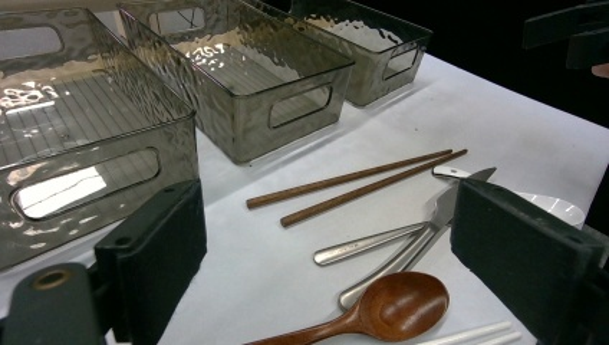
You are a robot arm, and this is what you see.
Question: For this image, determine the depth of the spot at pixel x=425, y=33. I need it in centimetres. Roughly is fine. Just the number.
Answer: 45

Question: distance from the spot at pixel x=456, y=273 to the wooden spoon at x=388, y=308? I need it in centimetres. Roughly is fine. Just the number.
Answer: 8

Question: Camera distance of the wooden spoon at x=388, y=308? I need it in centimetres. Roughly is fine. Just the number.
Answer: 21

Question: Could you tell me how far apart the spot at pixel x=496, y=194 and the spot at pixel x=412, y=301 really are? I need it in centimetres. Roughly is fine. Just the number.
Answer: 15

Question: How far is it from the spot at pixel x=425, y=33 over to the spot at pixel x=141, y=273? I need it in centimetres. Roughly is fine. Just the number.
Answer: 50

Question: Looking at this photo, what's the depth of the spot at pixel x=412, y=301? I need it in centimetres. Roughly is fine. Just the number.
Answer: 21

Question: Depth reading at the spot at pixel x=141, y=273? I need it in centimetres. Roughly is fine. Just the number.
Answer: 6

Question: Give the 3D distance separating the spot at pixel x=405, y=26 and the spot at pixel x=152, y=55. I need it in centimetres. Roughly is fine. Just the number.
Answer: 36

